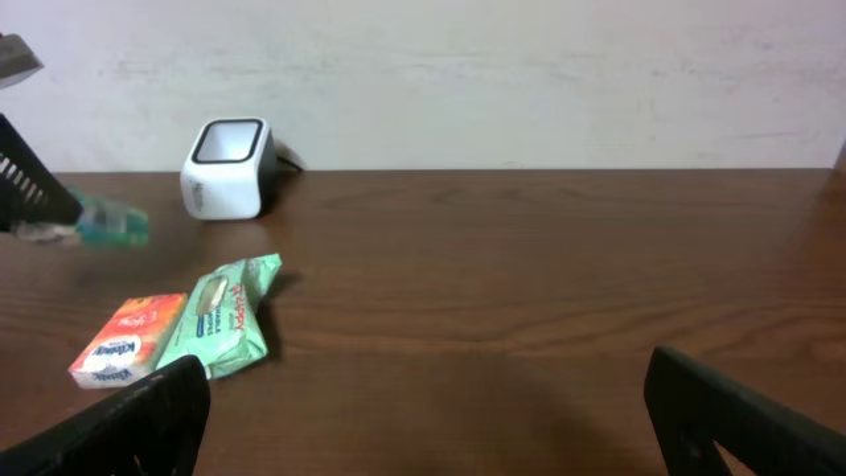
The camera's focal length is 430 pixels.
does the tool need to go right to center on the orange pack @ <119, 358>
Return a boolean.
False

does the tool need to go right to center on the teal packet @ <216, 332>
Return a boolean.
False

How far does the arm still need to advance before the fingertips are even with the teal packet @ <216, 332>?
16.5 centimetres in the pointing direction.

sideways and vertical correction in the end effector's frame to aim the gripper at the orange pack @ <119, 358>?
The sideways and vertical offset from the gripper's axis to the orange pack @ <119, 358> is 19.9 centimetres to the left and 11.9 centimetres down.

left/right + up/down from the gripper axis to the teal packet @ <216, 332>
Shift 14.0 centimetres to the left and 11.0 centimetres down.

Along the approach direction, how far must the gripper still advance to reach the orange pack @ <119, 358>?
Roughly 14.8 centimetres ahead of the tips.

